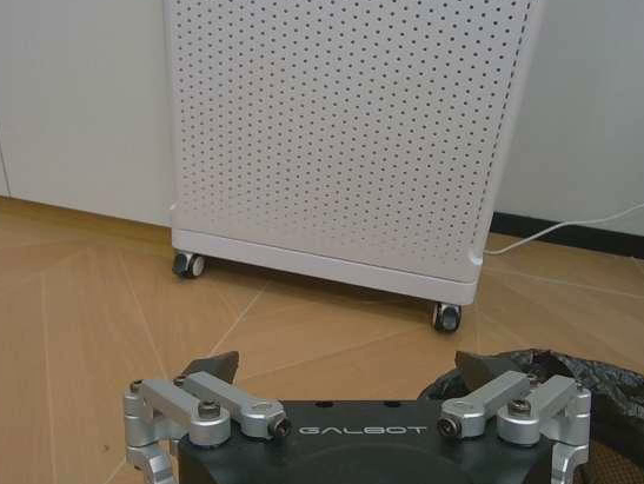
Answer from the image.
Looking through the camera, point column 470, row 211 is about 0.711 m away.
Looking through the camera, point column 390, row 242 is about 0.762 m away.
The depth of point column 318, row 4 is 0.654 m.
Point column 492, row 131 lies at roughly 0.660 m from the camera.
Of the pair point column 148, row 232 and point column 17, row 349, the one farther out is point column 148, row 232.
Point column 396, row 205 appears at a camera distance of 0.736 m.
